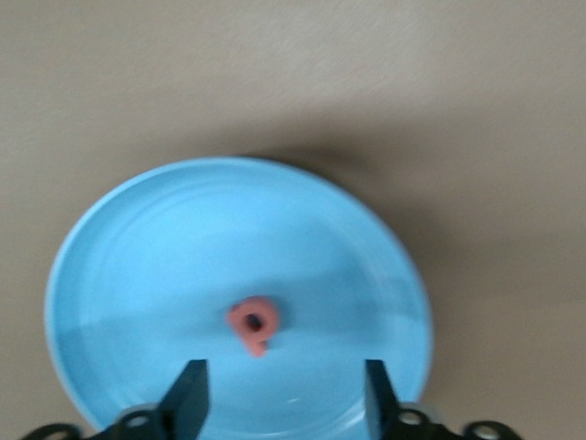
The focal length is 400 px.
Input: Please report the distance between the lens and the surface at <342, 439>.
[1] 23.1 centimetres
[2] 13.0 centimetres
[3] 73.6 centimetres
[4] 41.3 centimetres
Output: [1]
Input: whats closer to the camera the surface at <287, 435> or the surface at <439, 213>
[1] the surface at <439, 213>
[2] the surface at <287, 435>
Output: [1]
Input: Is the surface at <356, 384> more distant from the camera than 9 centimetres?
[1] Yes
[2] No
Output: [1]
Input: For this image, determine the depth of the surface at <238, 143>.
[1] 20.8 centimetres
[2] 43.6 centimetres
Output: [1]
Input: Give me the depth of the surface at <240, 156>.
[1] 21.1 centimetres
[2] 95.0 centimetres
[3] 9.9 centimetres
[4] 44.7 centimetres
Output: [1]
